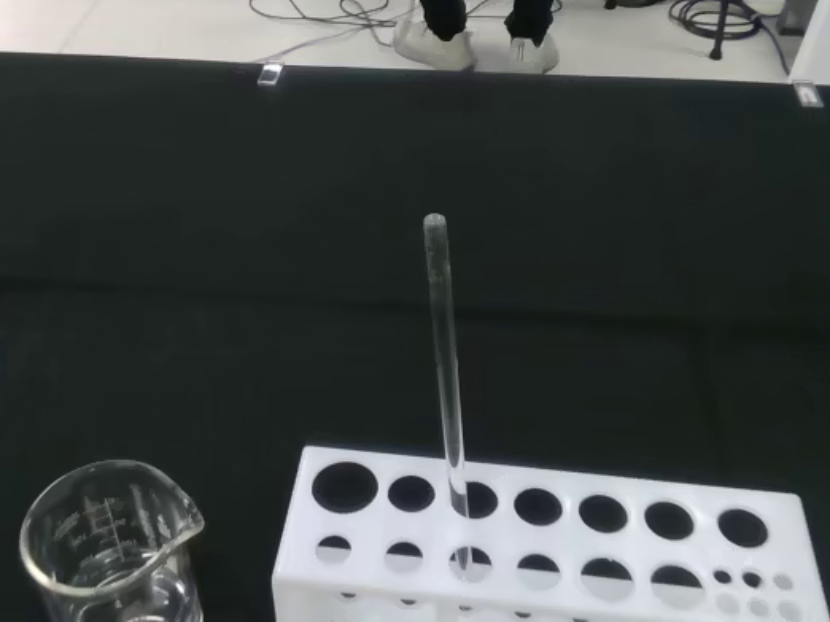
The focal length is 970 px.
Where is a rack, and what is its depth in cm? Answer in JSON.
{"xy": [555, 543], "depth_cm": 42.0}
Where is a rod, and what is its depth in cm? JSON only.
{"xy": [442, 352], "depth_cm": 37.4}
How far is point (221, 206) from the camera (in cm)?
76.2
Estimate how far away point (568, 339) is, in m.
0.643
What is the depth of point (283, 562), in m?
0.412
